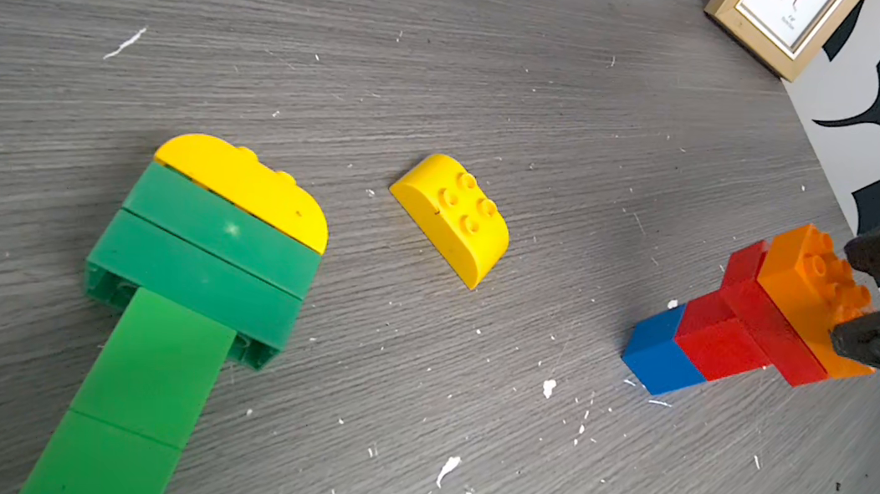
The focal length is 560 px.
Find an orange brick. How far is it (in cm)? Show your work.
Position in the image: (809, 283)
Edge pixels: (793, 327), (855, 282)
Span in pixels = √((855 − 793)² + (327 − 282)²) = 77 px
Actual span ≈ 3.4 cm
Depth = focal length × actual span ÷ span in pixels = 560 × 3.4 ÷ 77 = 24.7 cm
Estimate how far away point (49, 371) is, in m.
0.18
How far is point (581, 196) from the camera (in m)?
0.37
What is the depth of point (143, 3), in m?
0.24
